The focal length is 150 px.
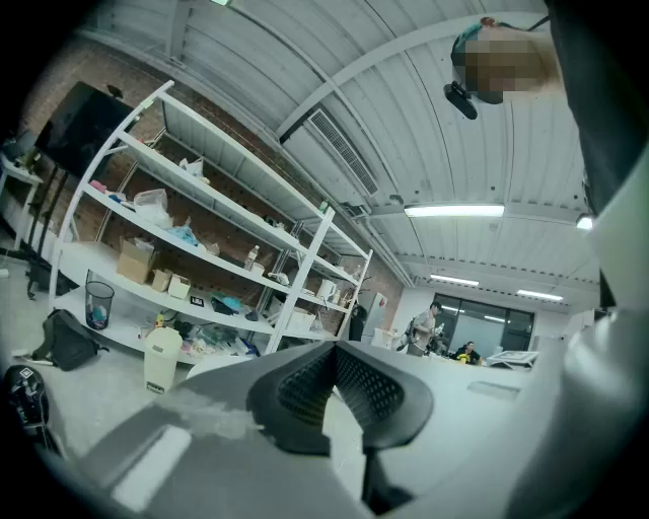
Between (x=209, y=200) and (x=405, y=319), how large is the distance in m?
5.810

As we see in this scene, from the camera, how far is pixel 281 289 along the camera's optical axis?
134.1 cm

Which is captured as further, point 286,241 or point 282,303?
point 282,303

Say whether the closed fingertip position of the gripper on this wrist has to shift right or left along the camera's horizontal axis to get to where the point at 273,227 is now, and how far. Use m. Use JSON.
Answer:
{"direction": "left", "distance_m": 0.472}

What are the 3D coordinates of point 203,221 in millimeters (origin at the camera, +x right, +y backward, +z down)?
(-1294, -1286, -423)

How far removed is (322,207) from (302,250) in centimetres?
54.0

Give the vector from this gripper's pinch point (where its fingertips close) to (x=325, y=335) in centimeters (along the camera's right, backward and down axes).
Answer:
(-6.6, -175.4, 88.1)

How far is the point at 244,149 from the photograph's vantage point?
935 mm

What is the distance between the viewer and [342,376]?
0.314 feet

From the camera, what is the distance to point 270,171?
1108mm

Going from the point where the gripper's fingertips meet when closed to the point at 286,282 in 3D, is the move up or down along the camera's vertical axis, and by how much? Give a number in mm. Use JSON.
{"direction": "down", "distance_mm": 130}

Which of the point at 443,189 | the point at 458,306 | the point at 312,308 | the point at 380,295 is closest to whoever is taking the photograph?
the point at 443,189

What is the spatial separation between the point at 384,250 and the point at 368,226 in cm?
98.0

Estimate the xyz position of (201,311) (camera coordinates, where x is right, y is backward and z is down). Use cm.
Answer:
(-94.7, -91.1, 36.4)

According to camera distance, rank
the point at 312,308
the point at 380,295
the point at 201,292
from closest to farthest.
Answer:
1. the point at 201,292
2. the point at 312,308
3. the point at 380,295

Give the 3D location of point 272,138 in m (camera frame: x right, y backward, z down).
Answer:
(-0.695, -1.499, -1.514)

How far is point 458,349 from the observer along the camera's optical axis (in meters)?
3.217

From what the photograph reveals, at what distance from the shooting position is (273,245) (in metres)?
1.824

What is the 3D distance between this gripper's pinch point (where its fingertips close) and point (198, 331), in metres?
1.661

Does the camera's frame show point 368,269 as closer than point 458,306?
Yes

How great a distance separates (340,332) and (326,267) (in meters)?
0.969

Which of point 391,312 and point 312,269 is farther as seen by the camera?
point 391,312

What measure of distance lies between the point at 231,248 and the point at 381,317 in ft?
9.222

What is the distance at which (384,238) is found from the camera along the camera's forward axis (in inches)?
135.71

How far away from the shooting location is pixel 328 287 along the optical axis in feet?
6.153

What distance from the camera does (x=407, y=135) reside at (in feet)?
4.109

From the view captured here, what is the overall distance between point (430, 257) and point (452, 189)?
220.6cm
